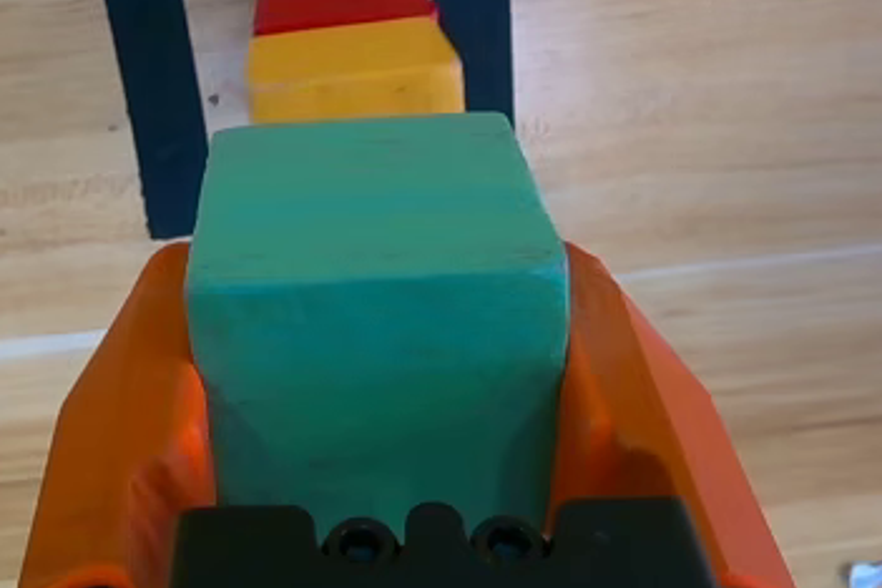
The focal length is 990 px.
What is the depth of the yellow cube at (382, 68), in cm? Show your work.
True span ≈ 3.9 cm
Endpoints: (247, 76), (458, 64)
Span in the image = sqrt((458 - 247)^2 + (76 - 64)^2) = 211 px
Distance = focal length * true span / span in the image = 990 * 3.9 / 211 = 18.3 cm
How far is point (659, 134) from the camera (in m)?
0.265
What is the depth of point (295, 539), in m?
0.083
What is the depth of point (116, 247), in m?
0.278
